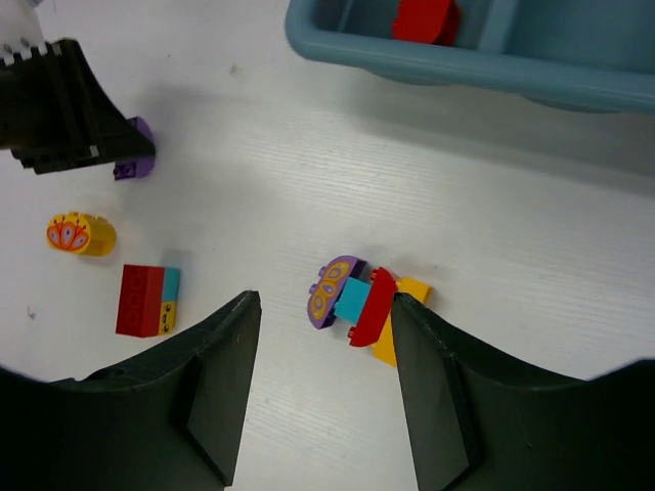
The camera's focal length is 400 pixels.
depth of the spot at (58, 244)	16.1 inches
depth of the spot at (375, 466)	12.3 inches
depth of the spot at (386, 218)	13.1 inches
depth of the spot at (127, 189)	16.8 inches
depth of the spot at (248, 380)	5.2 inches
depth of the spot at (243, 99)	15.4 inches
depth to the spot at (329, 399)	13.0 inches
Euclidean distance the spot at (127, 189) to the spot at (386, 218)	11.0 inches
